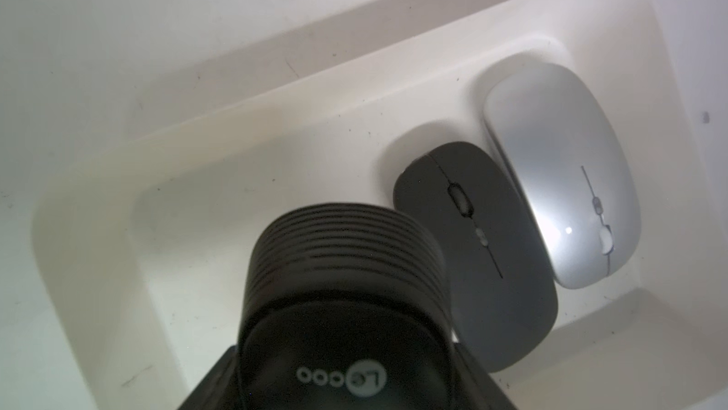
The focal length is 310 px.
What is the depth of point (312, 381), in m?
0.077
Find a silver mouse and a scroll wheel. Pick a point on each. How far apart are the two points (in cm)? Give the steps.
Silver mouse: at (554, 138), depth: about 15.9 cm
Scroll wheel: at (457, 194), depth: about 14.8 cm
Gap across the image: about 6.0 cm
Depth gap = 15.9 - 14.8 = 1.1 cm
Distance = sqrt(gap across the image^2 + depth gap^2) = sqrt(6.0^2 + 1.1^2) = 6.1 cm
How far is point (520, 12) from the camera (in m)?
0.170
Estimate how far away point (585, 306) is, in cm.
17.6
